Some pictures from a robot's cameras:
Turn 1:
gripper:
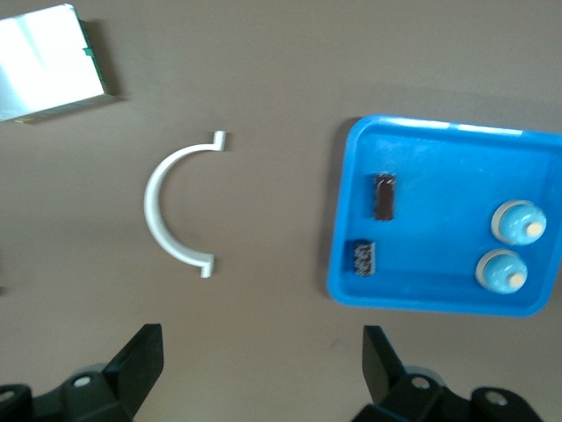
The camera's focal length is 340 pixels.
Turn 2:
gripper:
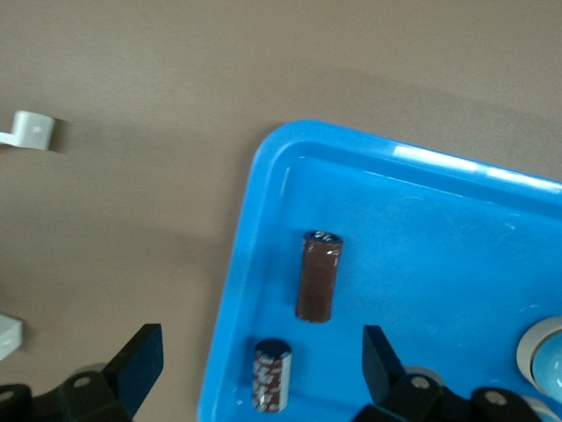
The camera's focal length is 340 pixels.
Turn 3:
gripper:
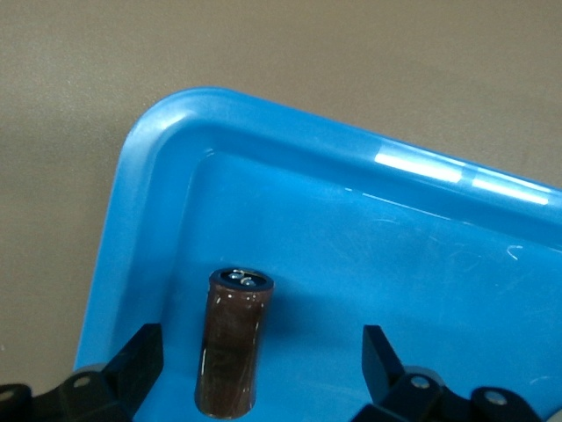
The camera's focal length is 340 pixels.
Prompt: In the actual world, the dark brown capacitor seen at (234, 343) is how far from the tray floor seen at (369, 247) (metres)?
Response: The distance from the dark brown capacitor seen at (234, 343) to the tray floor seen at (369, 247) is 0.078 m.

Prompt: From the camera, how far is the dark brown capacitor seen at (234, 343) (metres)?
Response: In camera coordinates, the dark brown capacitor seen at (234, 343) has a depth of 0.145 m.

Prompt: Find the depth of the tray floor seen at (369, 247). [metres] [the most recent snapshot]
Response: The camera sees the tray floor seen at (369, 247) at a depth of 0.169 m.

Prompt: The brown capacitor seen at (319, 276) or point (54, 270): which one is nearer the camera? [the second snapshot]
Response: Checking the brown capacitor seen at (319, 276) against point (54, 270), the one with less depth is the brown capacitor seen at (319, 276).

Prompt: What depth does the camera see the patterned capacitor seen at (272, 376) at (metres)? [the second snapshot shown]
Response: The camera depth at the patterned capacitor seen at (272, 376) is 0.250 m.

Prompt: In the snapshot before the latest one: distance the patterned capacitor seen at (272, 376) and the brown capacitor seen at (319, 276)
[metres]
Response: The vector from the patterned capacitor seen at (272, 376) to the brown capacitor seen at (319, 276) has a length of 0.084 m.

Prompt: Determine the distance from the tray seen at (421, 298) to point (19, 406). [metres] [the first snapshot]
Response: The distance from the tray seen at (421, 298) to point (19, 406) is 0.490 m.

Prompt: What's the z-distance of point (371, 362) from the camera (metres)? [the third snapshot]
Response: Relative to the camera, point (371, 362) sits at a depth of 0.136 m.

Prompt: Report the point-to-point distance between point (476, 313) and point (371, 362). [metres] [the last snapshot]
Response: The estimated distance from point (371, 362) to point (476, 313) is 0.076 m.

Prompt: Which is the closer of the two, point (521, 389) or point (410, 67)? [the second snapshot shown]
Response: Comparing how far point (521, 389) and point (410, 67) are from the camera, the nearer is point (410, 67).

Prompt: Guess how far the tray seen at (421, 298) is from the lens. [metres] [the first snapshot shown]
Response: The distance between the lens and the tray seen at (421, 298) is 0.495 m.

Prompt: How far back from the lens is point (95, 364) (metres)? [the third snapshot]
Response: The distance from the camera to point (95, 364) is 0.143 m.

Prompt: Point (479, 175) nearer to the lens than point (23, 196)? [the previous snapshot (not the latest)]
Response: yes

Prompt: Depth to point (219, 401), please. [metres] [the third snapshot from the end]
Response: From where the picture was taken, point (219, 401) is about 0.547 m away.

